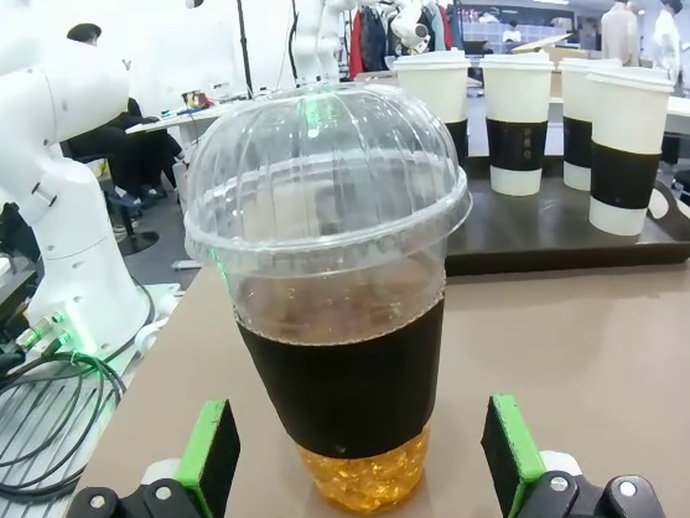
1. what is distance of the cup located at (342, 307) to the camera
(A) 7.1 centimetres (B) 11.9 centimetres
B
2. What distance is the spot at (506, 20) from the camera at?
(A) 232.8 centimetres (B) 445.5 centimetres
B
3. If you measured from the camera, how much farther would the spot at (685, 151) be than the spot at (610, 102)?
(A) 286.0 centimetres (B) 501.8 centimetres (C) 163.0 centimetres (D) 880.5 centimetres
A
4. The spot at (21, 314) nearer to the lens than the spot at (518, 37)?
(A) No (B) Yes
B
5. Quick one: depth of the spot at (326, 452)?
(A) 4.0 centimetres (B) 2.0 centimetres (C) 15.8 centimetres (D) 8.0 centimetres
C
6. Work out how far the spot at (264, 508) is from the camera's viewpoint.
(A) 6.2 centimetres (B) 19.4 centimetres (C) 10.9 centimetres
B
